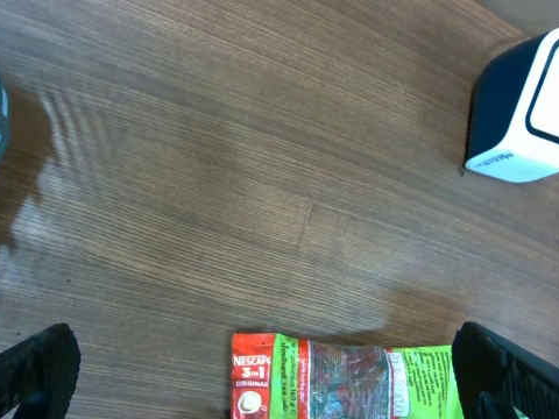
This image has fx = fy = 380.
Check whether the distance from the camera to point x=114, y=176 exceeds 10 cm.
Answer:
yes
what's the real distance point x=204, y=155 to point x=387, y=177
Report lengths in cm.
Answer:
I get 17.3 cm.
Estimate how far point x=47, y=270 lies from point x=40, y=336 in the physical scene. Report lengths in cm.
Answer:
Roughly 21.2 cm in a straight line.
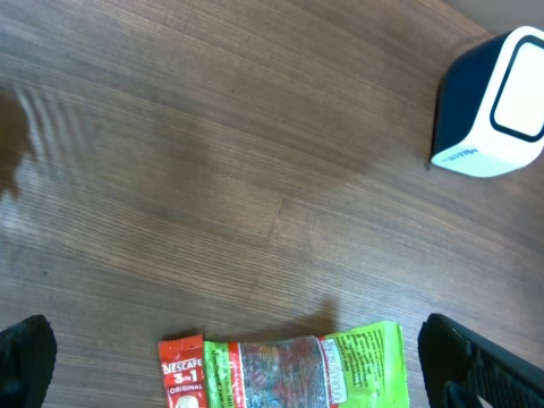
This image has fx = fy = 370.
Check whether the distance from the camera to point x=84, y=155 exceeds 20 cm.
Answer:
yes
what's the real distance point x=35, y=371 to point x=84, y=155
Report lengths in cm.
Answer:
I get 22.5 cm.
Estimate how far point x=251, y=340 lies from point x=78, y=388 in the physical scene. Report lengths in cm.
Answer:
Roughly 13.6 cm in a straight line.
